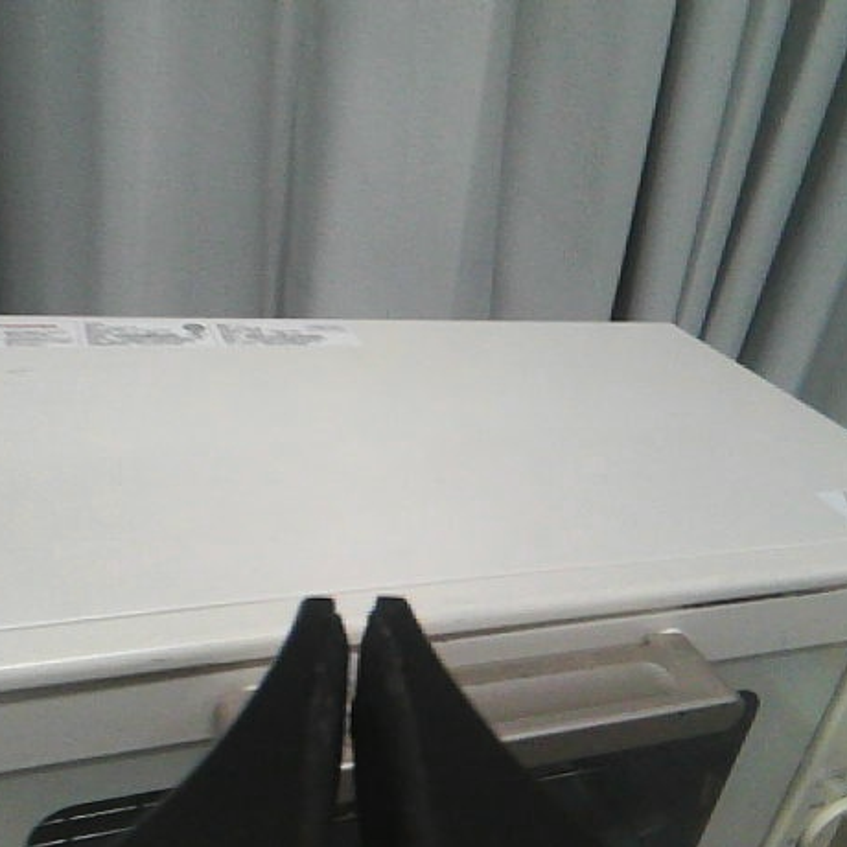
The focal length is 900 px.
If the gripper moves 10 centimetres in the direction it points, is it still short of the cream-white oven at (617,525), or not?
Yep.
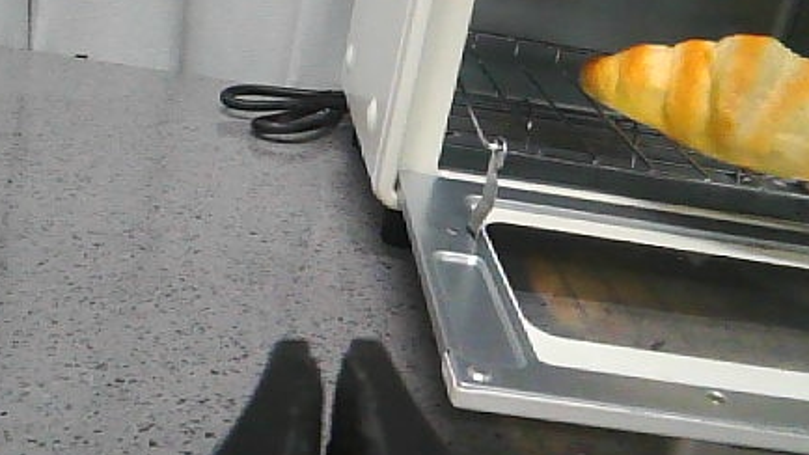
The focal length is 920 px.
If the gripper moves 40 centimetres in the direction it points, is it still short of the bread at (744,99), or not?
Nope.
